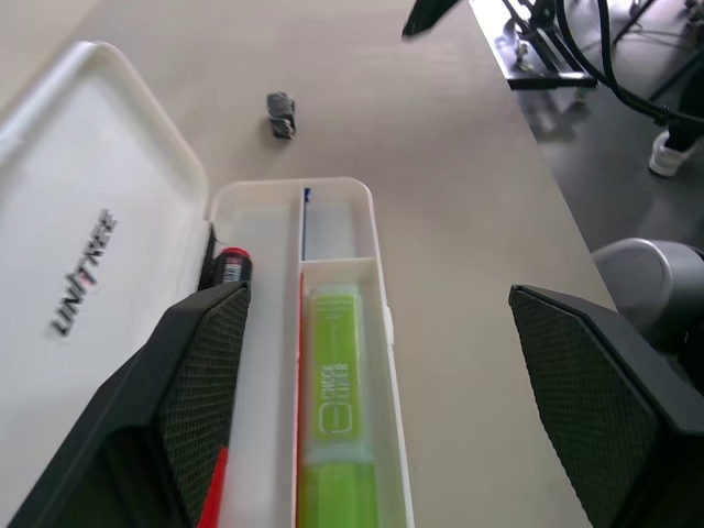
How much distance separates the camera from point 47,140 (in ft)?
0.475

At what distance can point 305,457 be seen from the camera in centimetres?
16.0

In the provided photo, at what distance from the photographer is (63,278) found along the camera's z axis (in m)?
0.140

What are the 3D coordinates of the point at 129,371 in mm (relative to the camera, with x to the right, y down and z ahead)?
(-33, 16, 65)

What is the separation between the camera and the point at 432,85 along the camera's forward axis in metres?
0.375

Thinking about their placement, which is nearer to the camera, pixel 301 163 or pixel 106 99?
pixel 106 99

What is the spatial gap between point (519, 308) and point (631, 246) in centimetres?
31.4

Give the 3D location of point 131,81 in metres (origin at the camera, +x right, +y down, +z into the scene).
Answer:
(-0.096, -0.082, 0.191)

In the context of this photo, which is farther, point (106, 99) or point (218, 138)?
point (218, 138)

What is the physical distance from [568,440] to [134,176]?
187mm

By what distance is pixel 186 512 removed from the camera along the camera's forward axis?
66 millimetres

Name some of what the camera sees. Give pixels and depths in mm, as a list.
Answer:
- red marker [229,267]: 203 mm
- highlighter [332,418]: 168 mm

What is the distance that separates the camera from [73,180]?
0.153 metres

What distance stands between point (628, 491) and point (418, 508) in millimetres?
126

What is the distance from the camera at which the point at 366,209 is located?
0.856 feet

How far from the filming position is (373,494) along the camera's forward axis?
0.155 metres

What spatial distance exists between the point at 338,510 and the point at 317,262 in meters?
0.112

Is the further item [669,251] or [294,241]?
[669,251]
